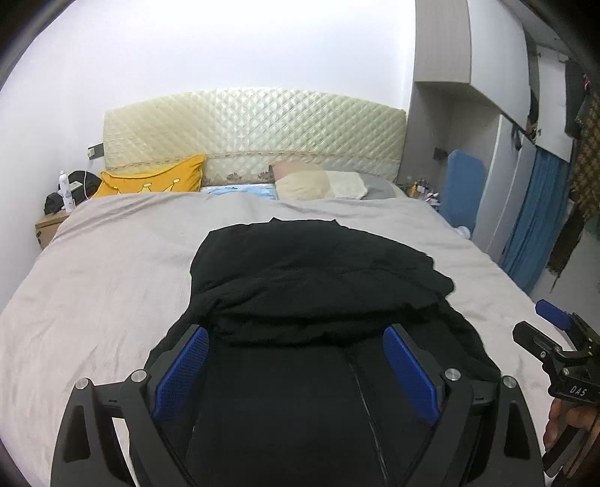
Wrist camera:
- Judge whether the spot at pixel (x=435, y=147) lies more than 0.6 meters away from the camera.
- yep
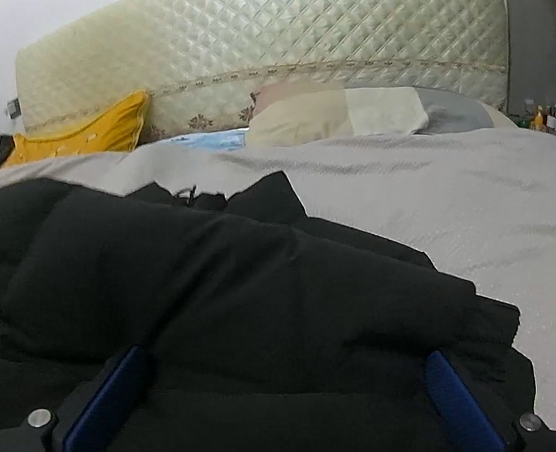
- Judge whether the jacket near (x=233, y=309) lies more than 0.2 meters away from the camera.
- nope
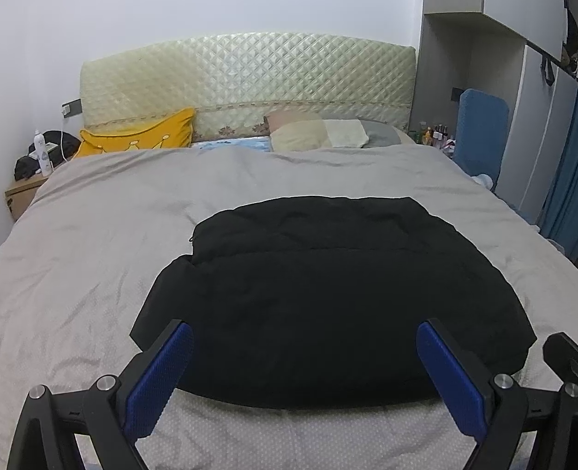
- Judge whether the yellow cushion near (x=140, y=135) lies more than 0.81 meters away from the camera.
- yep
